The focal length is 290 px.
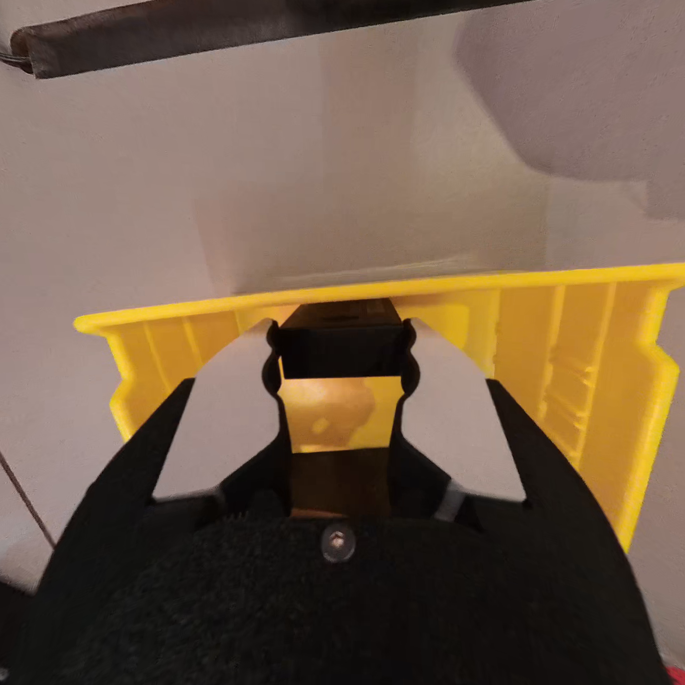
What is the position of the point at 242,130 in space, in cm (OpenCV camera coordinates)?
(-6.0, -12.6, 17.0)

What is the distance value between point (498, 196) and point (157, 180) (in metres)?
0.212

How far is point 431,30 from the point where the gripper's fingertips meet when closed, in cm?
16.1

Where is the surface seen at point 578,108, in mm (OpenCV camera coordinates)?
(130, -129, 158)

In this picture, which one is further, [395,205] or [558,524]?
[395,205]

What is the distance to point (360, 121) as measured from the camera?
166mm

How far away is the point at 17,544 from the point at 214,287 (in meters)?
0.395

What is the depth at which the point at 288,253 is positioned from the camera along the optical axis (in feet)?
0.631

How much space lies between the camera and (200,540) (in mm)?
49

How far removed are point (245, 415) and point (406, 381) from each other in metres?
0.057

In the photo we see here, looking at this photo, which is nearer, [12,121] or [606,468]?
[606,468]

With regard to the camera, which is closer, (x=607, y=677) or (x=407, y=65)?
(x=607, y=677)

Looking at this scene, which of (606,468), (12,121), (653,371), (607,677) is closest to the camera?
(607,677)

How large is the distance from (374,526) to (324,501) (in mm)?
163

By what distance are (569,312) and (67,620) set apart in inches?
7.25

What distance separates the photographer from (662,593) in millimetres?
275

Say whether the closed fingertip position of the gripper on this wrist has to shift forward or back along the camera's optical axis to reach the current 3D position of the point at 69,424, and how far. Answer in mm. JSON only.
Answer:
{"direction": "forward", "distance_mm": 107}

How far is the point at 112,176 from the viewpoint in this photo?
0.597 ft

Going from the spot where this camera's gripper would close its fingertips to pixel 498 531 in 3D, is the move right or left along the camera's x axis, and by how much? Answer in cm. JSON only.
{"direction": "right", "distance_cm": 3.1}

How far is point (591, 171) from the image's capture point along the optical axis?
167 mm

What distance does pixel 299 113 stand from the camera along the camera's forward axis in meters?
0.166

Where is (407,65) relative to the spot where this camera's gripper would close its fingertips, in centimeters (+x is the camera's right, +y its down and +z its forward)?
(3.7, -14.0, 1.3)

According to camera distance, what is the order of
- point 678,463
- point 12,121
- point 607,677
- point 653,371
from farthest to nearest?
point 678,463
point 12,121
point 653,371
point 607,677

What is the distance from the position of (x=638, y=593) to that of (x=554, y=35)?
0.233 m

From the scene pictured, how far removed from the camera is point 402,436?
2.84 inches

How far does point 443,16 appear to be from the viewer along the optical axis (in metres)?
0.149

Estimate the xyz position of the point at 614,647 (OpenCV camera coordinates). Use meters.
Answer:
(0.039, 0.044, 0.041)
